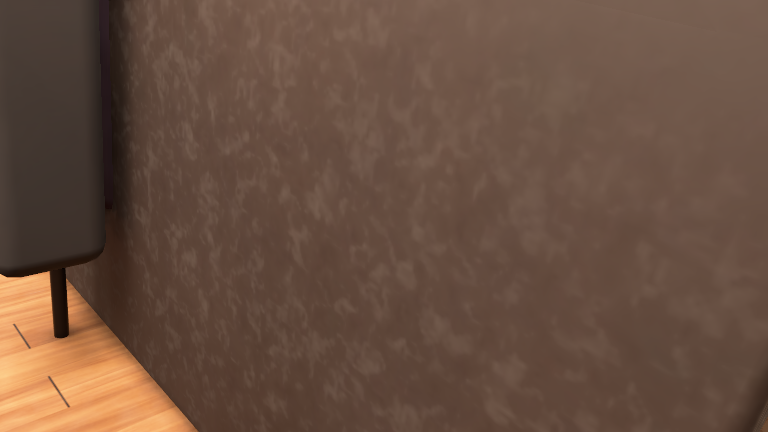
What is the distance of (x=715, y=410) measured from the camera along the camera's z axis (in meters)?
0.513

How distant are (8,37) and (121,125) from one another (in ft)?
0.982

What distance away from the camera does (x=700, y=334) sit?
1.676ft

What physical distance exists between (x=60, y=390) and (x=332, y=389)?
0.816m

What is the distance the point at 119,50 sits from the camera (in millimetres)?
1220

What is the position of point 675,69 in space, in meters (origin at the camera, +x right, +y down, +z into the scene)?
(0.245, -0.123, 0.487)

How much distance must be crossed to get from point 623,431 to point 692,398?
3.26 inches

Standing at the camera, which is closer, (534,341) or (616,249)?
(616,249)

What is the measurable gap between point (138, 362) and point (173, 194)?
1.837ft

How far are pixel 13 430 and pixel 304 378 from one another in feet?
2.391

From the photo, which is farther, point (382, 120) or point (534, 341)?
point (382, 120)

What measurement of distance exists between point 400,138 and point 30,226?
858 millimetres

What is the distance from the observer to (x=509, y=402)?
670 mm

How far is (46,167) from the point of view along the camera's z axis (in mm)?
1138

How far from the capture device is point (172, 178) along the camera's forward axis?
3.789 ft

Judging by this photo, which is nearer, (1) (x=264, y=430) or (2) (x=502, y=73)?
(2) (x=502, y=73)

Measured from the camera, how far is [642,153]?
1.699 feet

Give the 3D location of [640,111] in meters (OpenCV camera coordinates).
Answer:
(0.227, -0.092, 0.513)

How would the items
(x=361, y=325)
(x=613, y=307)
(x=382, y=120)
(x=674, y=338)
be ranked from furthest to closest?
(x=361, y=325), (x=382, y=120), (x=613, y=307), (x=674, y=338)

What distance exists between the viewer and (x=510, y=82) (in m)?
0.597

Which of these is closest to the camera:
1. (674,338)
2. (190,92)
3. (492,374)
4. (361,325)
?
(674,338)

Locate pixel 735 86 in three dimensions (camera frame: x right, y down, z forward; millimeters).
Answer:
(278, -103, 459)

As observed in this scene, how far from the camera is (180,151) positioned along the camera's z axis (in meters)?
1.112
